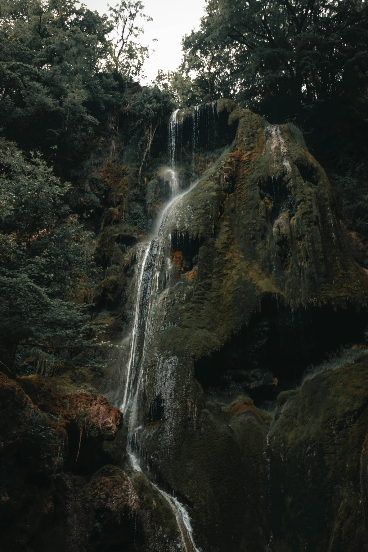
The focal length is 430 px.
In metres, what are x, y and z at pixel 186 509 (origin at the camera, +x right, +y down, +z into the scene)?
(0.05, 4.51, 7.98)

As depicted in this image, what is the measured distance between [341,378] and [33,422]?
609 cm

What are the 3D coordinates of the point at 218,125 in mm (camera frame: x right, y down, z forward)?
(1357, -5883, 17194)

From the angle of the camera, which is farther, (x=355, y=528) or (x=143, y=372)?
(x=143, y=372)

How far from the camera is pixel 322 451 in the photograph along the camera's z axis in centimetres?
803

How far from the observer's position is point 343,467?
7688 mm

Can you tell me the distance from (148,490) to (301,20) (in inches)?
790

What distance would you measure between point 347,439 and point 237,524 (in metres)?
2.69

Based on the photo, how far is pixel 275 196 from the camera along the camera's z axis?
12309 millimetres

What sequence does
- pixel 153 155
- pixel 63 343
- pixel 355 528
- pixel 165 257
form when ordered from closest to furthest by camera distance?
1. pixel 355 528
2. pixel 63 343
3. pixel 165 257
4. pixel 153 155

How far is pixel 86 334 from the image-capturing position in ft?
43.2

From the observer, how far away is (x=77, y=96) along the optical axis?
19.4 metres

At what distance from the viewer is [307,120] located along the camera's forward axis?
19666mm

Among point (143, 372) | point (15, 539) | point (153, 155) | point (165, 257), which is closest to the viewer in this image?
point (15, 539)

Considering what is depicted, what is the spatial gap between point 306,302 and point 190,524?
5.41 meters

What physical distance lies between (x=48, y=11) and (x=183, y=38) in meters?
7.04

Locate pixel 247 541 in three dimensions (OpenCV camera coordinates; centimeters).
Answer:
(120, 504, 779)

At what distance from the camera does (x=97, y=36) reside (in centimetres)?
2448

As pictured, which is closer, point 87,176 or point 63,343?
point 63,343

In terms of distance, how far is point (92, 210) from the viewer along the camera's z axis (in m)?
18.9

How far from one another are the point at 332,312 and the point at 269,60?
1426 cm

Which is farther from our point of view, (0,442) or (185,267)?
(185,267)

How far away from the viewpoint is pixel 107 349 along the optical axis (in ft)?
42.7
